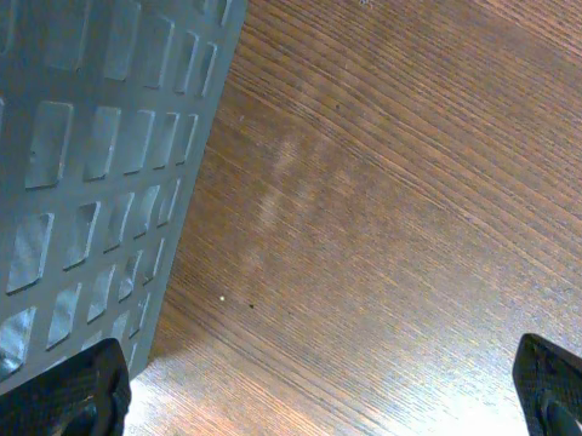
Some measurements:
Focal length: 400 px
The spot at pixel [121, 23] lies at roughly 13 centimetres from the camera.
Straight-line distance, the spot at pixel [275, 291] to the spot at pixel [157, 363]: 11 centimetres.
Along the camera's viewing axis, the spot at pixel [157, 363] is 30 centimetres out.
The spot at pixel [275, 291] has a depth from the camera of 26 centimetres.
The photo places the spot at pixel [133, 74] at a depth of 14 centimetres.
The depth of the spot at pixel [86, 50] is 12 centimetres.
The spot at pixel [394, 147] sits 23 centimetres from the camera.
